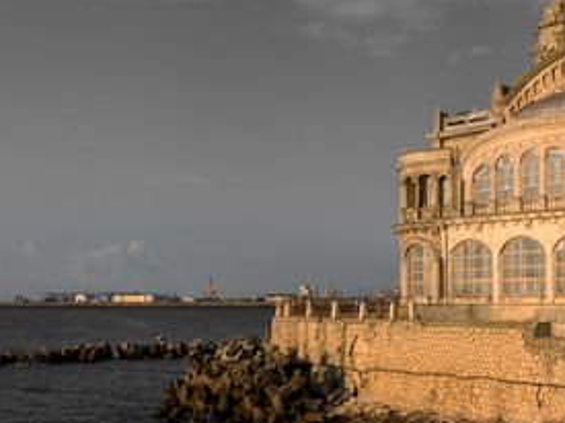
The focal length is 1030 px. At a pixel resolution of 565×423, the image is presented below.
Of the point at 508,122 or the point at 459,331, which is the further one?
the point at 508,122

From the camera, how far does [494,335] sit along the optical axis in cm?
3370

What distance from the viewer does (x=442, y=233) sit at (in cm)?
5484

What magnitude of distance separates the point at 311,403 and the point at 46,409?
1671cm

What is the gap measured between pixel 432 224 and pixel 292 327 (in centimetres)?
1276

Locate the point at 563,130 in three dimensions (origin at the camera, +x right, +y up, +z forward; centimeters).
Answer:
(1388, 398, 4925)

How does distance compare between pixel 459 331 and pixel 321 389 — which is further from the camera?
pixel 321 389

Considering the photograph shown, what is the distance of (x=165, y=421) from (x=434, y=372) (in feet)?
45.5

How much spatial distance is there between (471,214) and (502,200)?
190 centimetres

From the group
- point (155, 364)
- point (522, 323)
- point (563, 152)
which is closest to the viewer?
point (522, 323)

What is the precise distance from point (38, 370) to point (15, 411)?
2274cm

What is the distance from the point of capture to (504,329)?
33.6 metres

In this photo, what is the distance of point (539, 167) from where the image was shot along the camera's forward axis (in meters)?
50.5

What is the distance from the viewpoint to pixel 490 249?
171ft

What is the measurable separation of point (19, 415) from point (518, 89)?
103 feet

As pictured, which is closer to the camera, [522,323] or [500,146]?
[522,323]

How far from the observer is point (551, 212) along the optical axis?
4854cm

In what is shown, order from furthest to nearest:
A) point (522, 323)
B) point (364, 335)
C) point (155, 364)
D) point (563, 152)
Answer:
point (155, 364)
point (563, 152)
point (364, 335)
point (522, 323)

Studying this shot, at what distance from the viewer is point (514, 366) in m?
32.6

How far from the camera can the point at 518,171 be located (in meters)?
51.5

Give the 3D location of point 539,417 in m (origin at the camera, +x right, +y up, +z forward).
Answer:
(7.93, -6.37, 31.19)

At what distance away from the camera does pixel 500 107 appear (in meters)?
58.9

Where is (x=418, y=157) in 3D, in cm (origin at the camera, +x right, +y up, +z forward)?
(785, 312, 5847)
